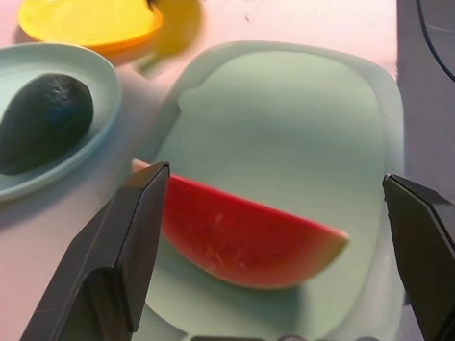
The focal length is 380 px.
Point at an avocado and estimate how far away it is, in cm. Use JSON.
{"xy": [47, 117], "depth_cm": 28.3}
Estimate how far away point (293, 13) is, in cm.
46.0
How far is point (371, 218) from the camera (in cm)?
26.3
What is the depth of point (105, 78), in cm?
35.4
